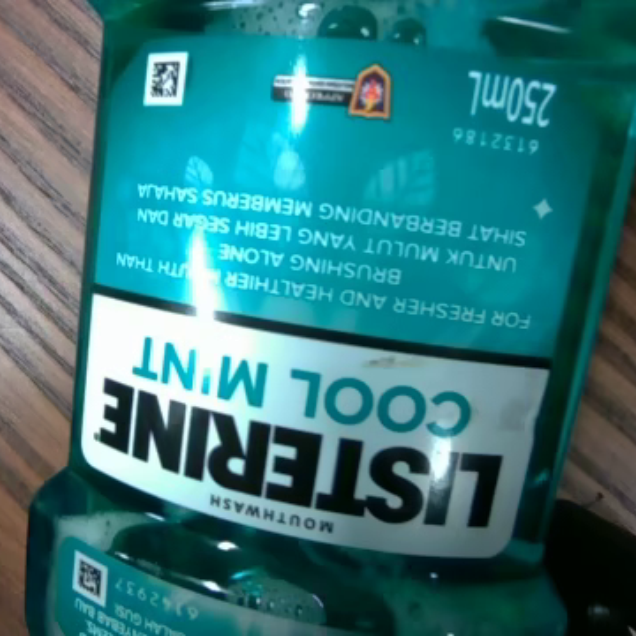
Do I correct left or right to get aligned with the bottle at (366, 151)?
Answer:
right
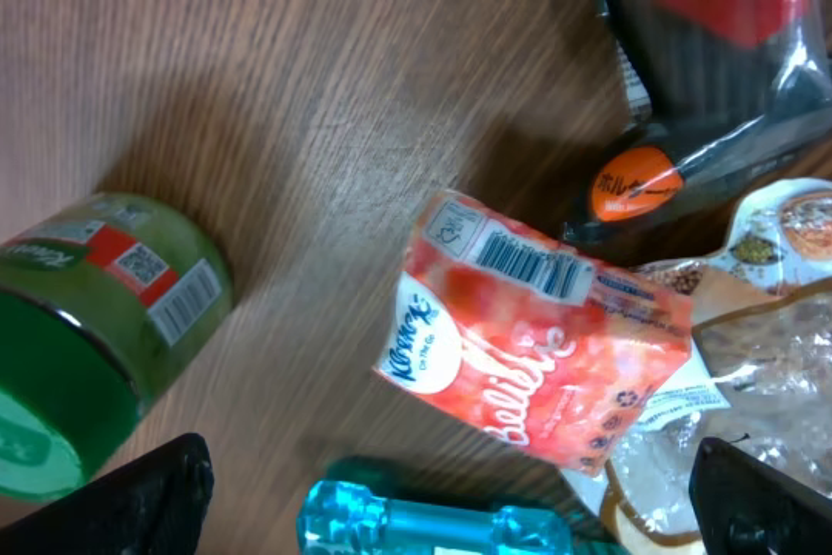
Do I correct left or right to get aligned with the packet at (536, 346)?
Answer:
right
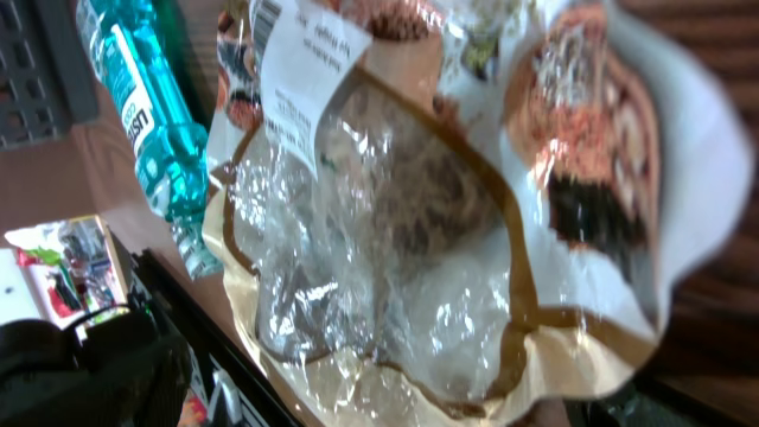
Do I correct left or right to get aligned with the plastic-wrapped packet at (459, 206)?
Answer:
right
